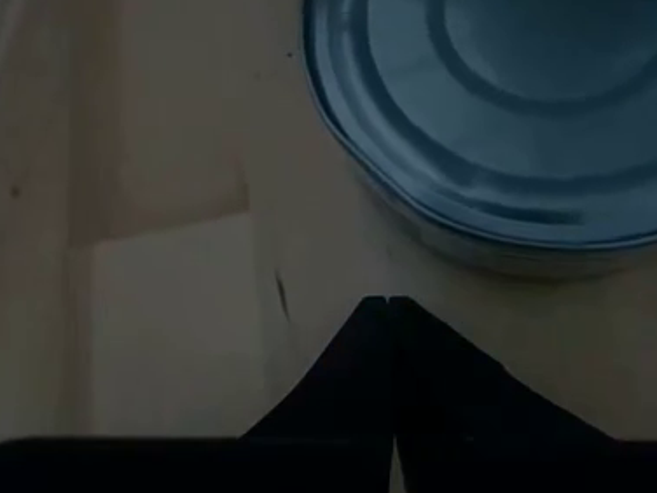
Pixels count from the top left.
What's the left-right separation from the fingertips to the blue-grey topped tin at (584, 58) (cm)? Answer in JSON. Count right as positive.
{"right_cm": 3.3}

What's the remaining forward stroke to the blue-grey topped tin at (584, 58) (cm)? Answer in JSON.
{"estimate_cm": 0.7}

